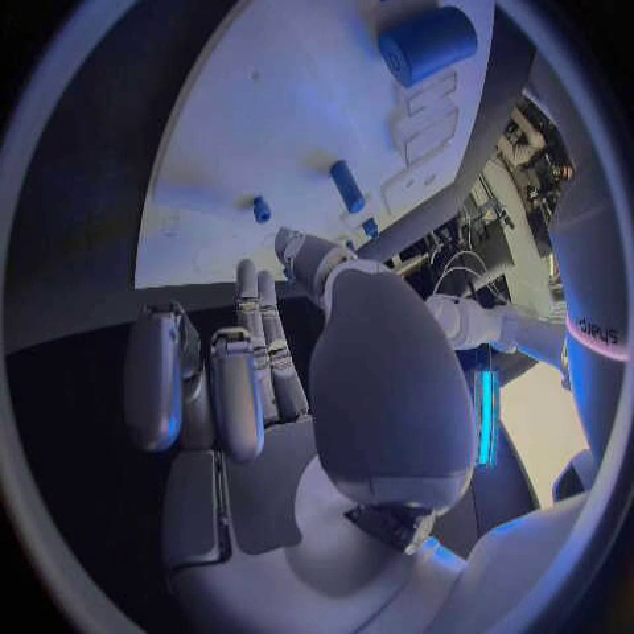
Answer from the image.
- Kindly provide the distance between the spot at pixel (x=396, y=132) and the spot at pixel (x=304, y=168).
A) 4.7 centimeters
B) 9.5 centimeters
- B
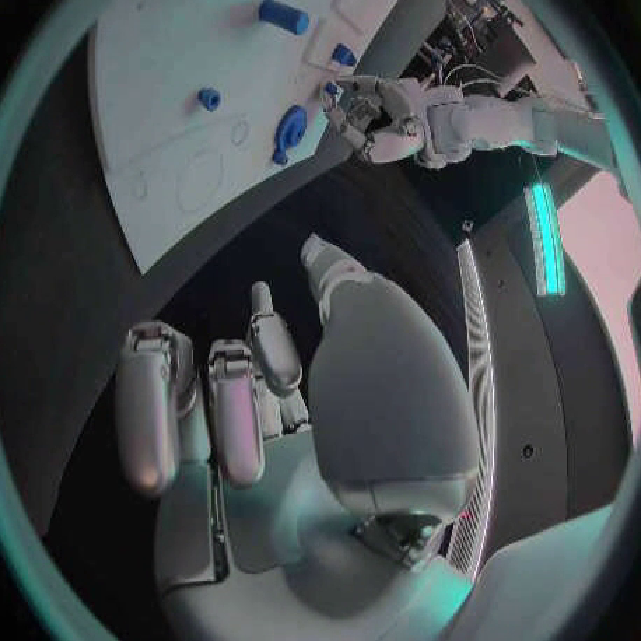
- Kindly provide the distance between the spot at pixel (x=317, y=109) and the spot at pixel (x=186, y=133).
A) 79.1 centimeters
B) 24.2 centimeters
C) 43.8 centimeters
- B
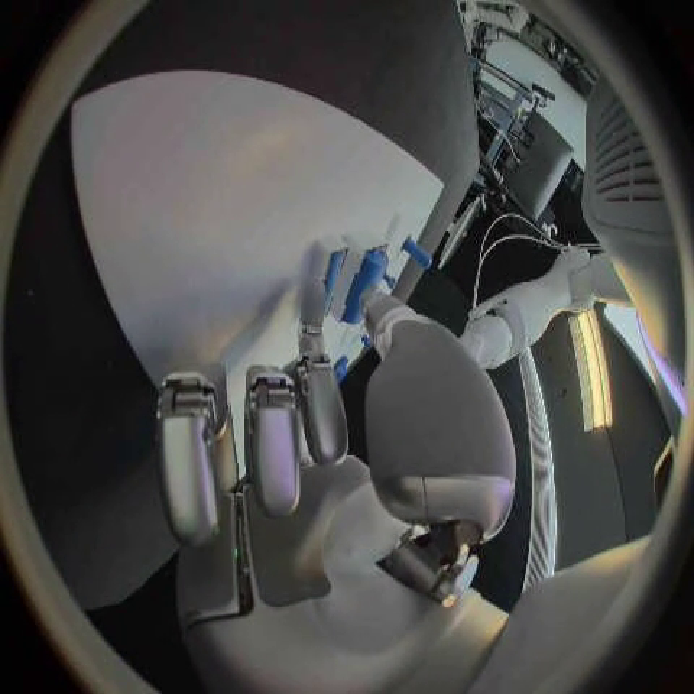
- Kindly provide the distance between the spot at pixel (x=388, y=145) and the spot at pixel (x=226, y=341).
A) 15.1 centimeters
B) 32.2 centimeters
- A
